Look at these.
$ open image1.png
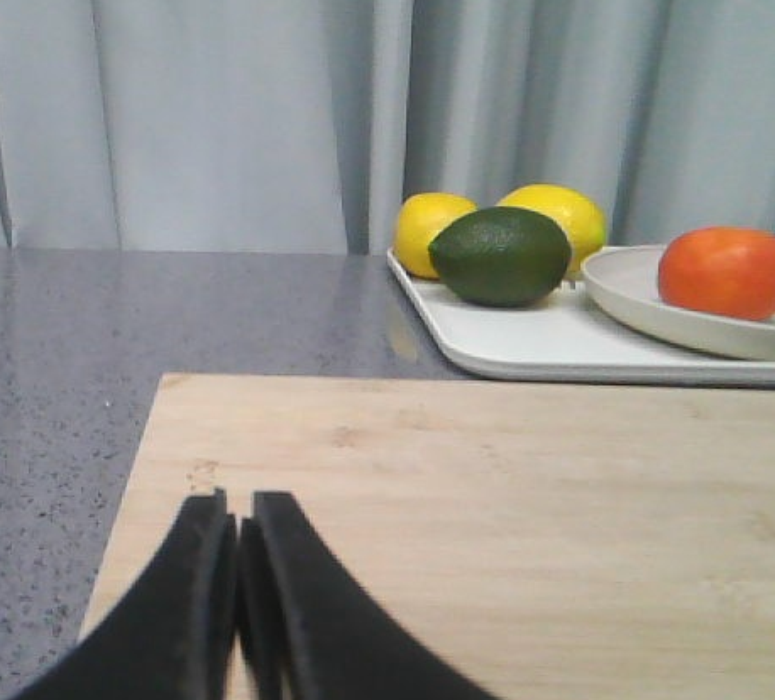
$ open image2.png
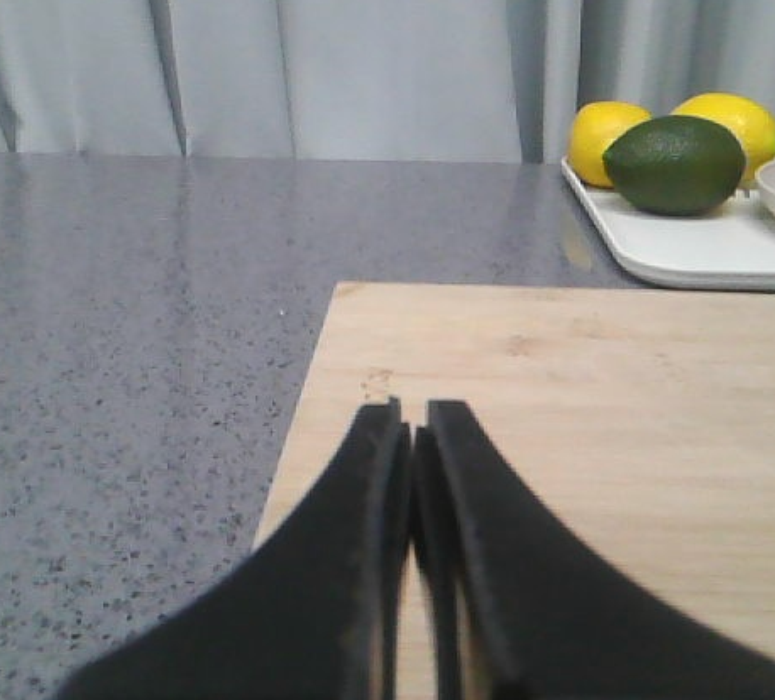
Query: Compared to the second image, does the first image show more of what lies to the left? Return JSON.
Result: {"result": "no"}
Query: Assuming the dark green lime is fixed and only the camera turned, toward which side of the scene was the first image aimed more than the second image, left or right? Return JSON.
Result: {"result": "right"}
